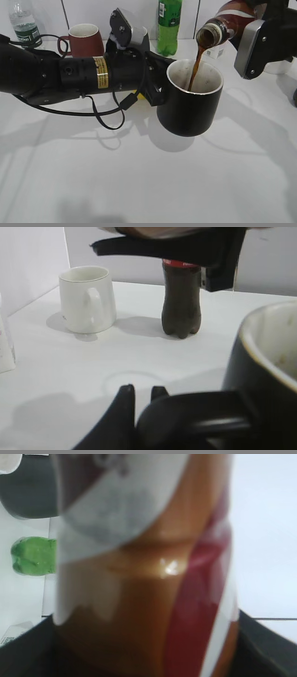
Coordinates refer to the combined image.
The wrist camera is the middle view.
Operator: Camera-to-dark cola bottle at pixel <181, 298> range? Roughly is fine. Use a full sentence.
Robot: The range from the camera to the dark cola bottle at pixel <181, 298> is 40 cm.
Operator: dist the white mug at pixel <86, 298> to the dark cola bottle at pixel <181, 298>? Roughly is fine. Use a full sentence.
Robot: Measured in 3D, the distance from the white mug at pixel <86, 298> to the dark cola bottle at pixel <181, 298> is 14 cm.
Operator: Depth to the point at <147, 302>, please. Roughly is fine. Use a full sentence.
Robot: The camera sees the point at <147, 302> at a depth of 55 cm.
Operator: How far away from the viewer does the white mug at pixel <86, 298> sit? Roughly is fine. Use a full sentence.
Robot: In this image, the depth of the white mug at pixel <86, 298> is roughly 41 cm.
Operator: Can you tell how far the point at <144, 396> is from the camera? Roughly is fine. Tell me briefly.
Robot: The point at <144, 396> sits 32 cm from the camera.
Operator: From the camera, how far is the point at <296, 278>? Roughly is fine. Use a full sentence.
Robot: Measured from the camera, the point at <296, 278> is 57 cm away.
